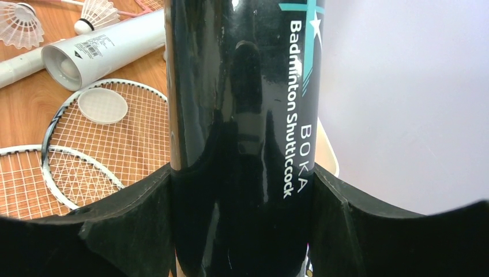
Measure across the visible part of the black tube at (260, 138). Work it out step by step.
True span ~ 6.0 cm
Edges: (171, 138), (315, 138)
Span in pixels = 315 - 171 = 144 px
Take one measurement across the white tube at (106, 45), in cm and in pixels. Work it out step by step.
True span ~ 6.5 cm
Edges: (101, 28), (114, 70)
Span in pixels = sqrt((114 - 101)**2 + (70 - 28)**2) = 44 px
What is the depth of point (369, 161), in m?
0.59
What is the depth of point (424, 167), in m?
0.52
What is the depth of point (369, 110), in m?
0.58
